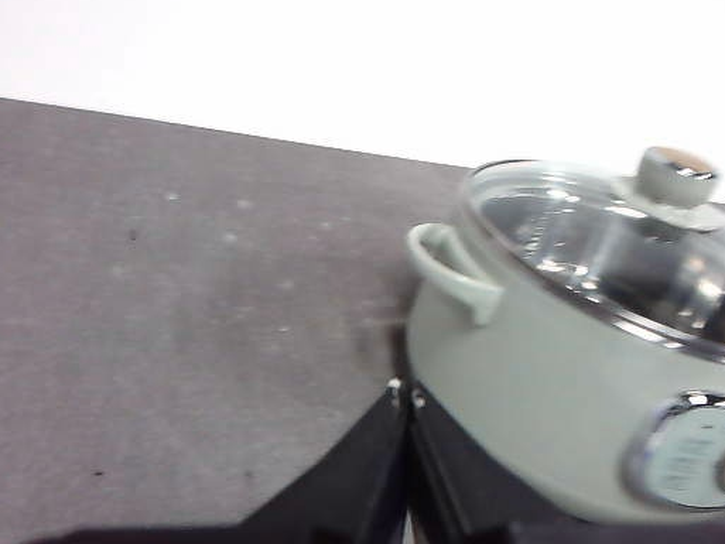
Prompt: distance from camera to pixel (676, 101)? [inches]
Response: About 36.0 in from the camera.

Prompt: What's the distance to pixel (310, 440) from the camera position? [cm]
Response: That's 37.9 cm.

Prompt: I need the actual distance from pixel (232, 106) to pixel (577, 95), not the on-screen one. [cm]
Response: Around 46.3 cm.

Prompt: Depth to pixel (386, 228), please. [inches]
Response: It's about 26.0 in away.

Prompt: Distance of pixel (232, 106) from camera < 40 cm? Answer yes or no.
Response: no

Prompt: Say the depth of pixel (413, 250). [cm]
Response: It's roughly 34.6 cm from the lens.

